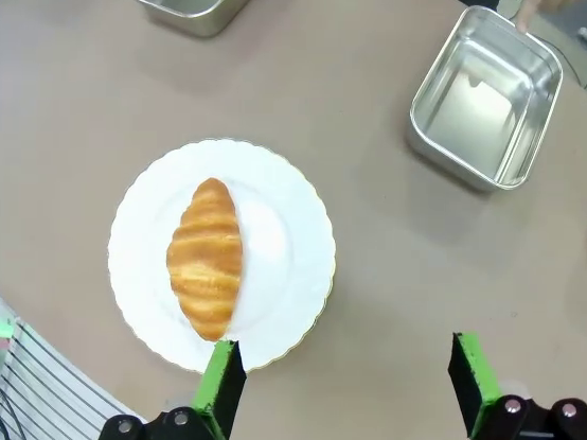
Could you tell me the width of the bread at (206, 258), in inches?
Somewhere near 2.7 in.
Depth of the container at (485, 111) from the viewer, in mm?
378 mm.
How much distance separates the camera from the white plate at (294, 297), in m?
Depth: 0.349 m.
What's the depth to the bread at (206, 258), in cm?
That's 31.2 cm.
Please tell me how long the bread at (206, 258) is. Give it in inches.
Around 5.7 in long.
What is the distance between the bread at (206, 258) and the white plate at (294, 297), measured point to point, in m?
Approximately 0.089 m.
